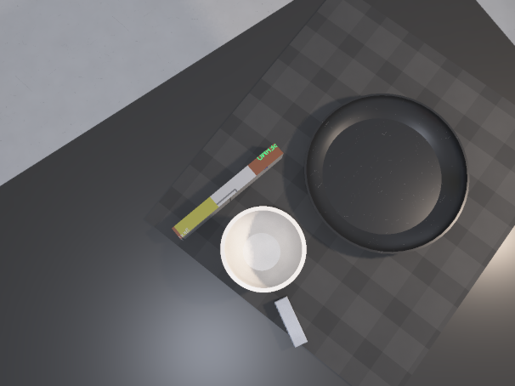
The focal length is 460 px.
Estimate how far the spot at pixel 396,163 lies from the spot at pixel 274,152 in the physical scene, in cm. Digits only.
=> 14.5
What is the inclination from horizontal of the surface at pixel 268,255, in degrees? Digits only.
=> 0
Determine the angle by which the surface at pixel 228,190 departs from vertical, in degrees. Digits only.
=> 89
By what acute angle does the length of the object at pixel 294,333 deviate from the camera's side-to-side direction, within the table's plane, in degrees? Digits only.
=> 65
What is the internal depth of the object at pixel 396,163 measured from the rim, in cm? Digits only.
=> 1.8
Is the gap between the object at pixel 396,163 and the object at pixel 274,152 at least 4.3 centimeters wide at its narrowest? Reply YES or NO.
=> NO.
